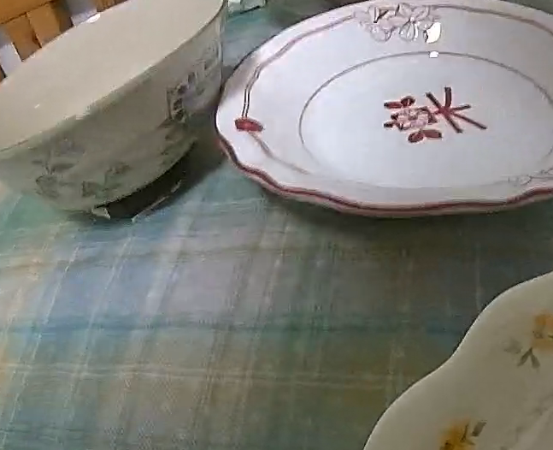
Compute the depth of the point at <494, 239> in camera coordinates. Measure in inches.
6.9
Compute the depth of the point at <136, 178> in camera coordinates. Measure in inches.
8.3
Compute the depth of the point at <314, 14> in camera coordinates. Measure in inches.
12.0
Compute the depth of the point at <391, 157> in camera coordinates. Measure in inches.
8.3
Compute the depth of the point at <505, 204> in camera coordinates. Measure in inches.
5.7
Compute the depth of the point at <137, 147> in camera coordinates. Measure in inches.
7.7
